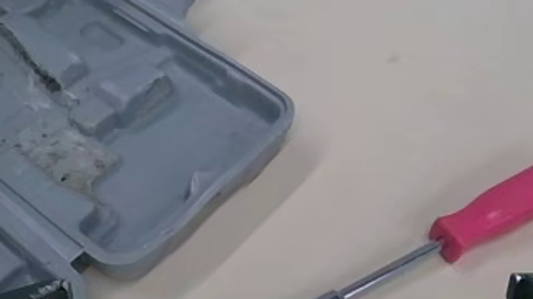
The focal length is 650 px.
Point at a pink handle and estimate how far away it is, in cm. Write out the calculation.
Pixel: (502, 208)
Endpoints: (504, 183), (525, 222)
Apparent size = √((525 - 504)² + (222 - 183)²) = 44 px
Actual size ≈ 2.1 cm
Distance = focal length × actual size / apparent size = 650 × 2.1 / 44 = 31.0 cm
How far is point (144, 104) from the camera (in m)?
0.332
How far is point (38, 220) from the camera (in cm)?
27.8
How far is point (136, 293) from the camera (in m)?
0.281
